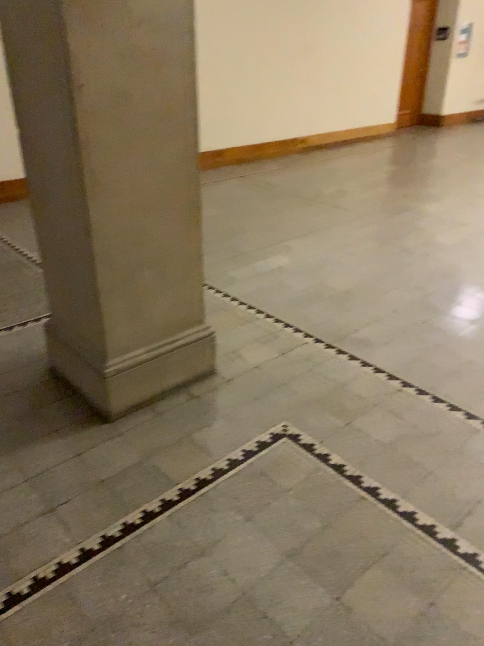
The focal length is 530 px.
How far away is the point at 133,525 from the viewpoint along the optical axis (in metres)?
1.83

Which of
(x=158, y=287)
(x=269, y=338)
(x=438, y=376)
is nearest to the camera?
(x=158, y=287)

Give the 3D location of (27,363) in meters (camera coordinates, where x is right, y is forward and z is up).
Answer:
(-1.10, 2.75, -0.24)

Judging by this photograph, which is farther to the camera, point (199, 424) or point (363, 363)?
point (363, 363)

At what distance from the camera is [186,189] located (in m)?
2.20

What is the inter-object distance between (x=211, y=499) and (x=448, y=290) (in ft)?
7.85

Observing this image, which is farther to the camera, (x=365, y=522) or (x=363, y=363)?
(x=363, y=363)

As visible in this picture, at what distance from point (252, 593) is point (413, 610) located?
48 centimetres

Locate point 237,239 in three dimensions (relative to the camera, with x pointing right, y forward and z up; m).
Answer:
(-0.03, 4.42, 0.63)

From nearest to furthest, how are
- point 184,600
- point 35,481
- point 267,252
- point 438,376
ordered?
1. point 184,600
2. point 35,481
3. point 438,376
4. point 267,252

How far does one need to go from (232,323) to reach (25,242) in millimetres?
2153

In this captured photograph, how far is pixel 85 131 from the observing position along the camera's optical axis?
1.87m

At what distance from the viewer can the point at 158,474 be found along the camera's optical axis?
6.77 ft

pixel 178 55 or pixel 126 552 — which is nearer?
pixel 126 552

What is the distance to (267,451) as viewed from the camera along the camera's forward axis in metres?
2.19

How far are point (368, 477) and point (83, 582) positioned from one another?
1.07 meters

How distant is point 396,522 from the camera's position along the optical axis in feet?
6.07

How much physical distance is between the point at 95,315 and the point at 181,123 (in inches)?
33.2

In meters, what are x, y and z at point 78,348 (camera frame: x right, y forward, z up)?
(-0.77, 2.53, -0.15)

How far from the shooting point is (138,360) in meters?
2.35

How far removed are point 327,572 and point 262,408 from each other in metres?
0.87

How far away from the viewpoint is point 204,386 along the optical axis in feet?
8.48

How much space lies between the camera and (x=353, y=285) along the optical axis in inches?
144
